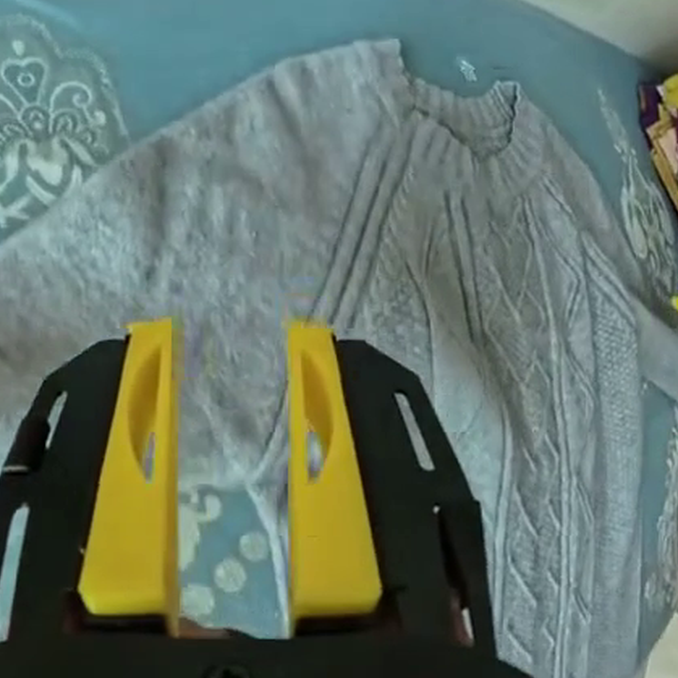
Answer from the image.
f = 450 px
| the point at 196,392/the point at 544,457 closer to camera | the point at 196,392 |
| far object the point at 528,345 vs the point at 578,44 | the point at 578,44 |
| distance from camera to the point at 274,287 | 22 cm |
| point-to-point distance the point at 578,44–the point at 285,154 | 55 cm |
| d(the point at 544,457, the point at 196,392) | 27 cm |
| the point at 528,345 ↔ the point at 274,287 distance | 20 cm |
